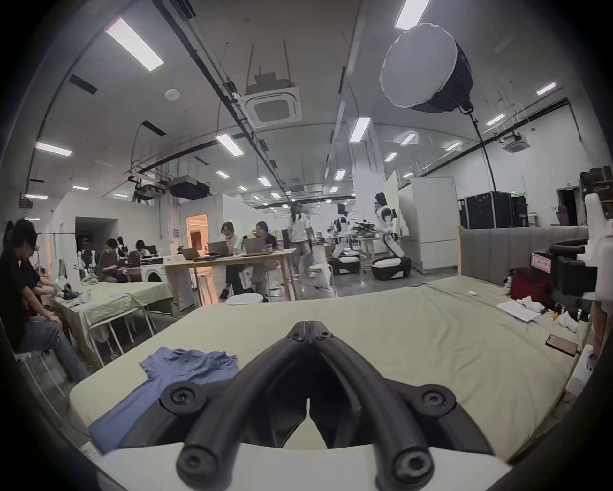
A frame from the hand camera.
Which one is deeper in the image, the spot at pixel 346,100 or the spot at pixel 372,346?
1. the spot at pixel 372,346
2. the spot at pixel 346,100
2
whether the spot at pixel 203,117 is farther from the viewer than the spot at pixel 196,274
1. No
2. Yes
2
How far is the spot at pixel 372,346 located from the spot at pixel 444,285?
1. 45cm
2. 81cm
2
I need to know which of the spot at pixel 331,142 and the spot at pixel 444,285 is farther from the camera.
1. the spot at pixel 331,142
2. the spot at pixel 444,285
1
The spot at pixel 416,126 is how far from the camera?
1. 565cm
2. 1038cm
1
What's the length of the vector from the spot at pixel 196,274 to the spot at pixel 203,117?
1. 1078cm
2. 498cm
2
So how far is the spot at pixel 331,142 from the spot at pixel 346,100?
1. 183cm
2. 100cm
1
